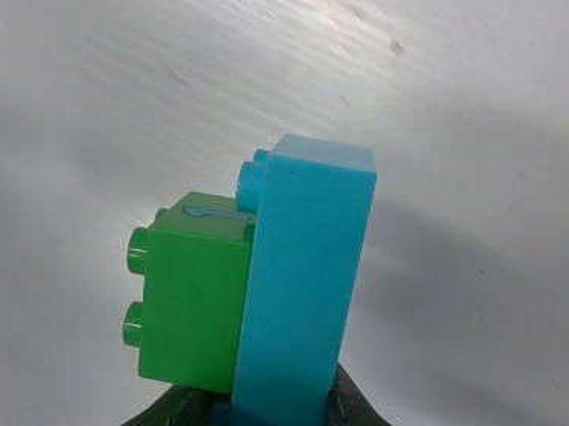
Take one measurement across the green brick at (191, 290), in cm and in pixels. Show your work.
True size ≈ 1.8 cm
Edges: (145, 284), (244, 298)
Size in the image = √((244 - 145)² + (298 - 284)²) = 100 px
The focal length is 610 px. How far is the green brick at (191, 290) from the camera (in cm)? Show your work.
Distance = focal length · true size / size in the image = 610 · 1.8 / 100 = 11.0 cm
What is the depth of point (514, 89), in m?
0.193
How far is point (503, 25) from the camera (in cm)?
19.0
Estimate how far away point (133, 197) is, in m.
0.228
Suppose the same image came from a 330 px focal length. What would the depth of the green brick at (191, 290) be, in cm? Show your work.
Distance = focal length · true size / size in the image = 330 · 1.8 / 100 = 5.9 cm
